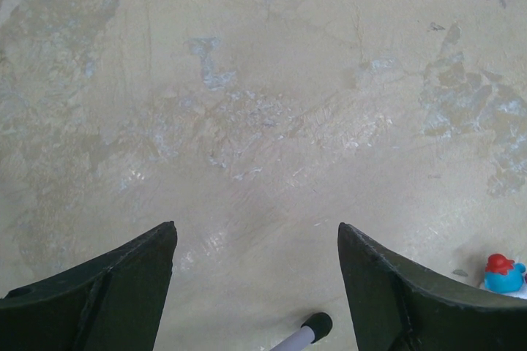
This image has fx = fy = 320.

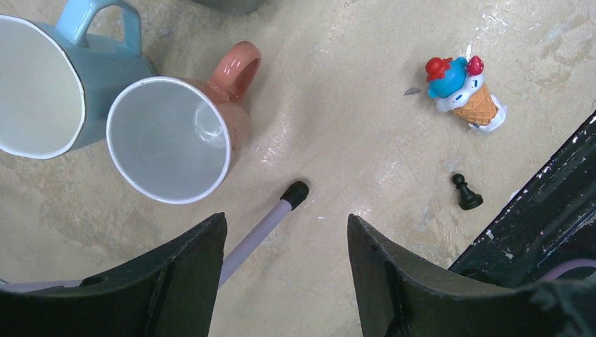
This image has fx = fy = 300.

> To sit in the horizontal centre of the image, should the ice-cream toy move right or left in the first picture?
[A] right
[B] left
B
